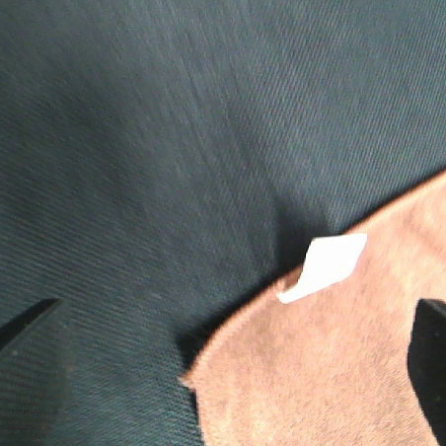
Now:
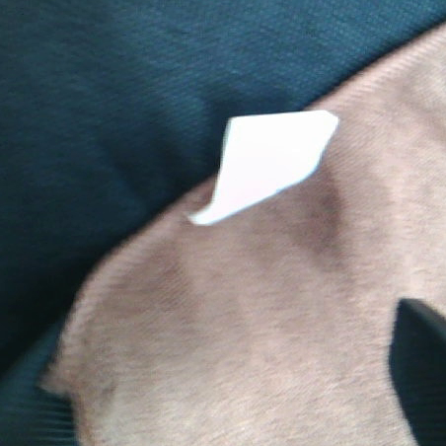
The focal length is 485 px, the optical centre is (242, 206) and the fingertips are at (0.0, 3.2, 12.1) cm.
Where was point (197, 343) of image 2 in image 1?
[277, 381]
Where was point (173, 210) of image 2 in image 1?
[269, 290]
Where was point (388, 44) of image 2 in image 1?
[394, 193]
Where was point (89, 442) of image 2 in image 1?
[208, 433]
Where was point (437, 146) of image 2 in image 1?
[431, 258]
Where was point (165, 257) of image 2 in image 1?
[261, 320]
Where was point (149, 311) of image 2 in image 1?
[249, 355]
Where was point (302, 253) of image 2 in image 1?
[348, 327]
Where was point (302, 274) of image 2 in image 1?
[348, 342]
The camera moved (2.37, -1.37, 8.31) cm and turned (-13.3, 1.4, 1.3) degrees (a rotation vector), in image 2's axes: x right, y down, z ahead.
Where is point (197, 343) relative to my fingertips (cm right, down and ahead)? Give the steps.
In image 1: (277, 381)
Lens distortion: small
With the camera's turn undone = (277, 381) rotated by (13.3, -1.4, -1.3) degrees = (266, 261)
Disparity in y = 261 - 343 = -82 px
Pixels from centre = 261 - 206 = 55 px
Depth = (focal length * move down - pixels from centre * move ahead) / disparity = (485 * (-1.37) - 55 * 8.31) / (-82) = (-664.45 - 457.05) / (-82) = -1121.5 / (-82) = 13.7 cm
Right of the camera = (x - centre x) * depth / focal length = (197 - 242) * 13.7 / 485 = -1.3 cm
Down from the camera = (y - centre y) * depth / focal length = (343 - 206) * 13.7 / 485 = 3.9 cm
From the fingertips = (right, down, depth) - fingertips = (-1.3, 3.9, 13.7) - (0.0, 3.2, 12.1) = (-1.3, 0.7, 1.6) cm
Is that point where the fingertips would close? maybe
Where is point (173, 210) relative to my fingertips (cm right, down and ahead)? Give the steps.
In image 1: (269, 290)
Lens distortion: small
With the camera's turn undone = (269, 290) rotated by (13.3, -1.4, -1.3) degrees = (257, 176)
Disparity in x = 257 - 173 = 84 px
Pixels from centre = 257 - 242 = 15 px
Depth = (focal length * move right - pixels from centre * move ahead) / disparity = (485 * 2.37 - 15 * 8.31) / 84 = (1149.45 - 124.65) / 84 = 1024.8 / 84 = 12.2 cm
Right of the camera = (x - centre x) * depth / focal length = (173 - 242) * 12.2 / 485 = -1.7 cm
Down from the camera = (y - centre y) * depth / focal length = (210 - 206) * 12.2 / 485 = 0.1 cm
From the fingertips = (right, down, depth) - fingertips = (-1.7, 0.1, 12.2) - (0.0, 3.2, 12.1) = (-1.7, -3.1, 0.1) cm
Is that point where the fingertips would close? no
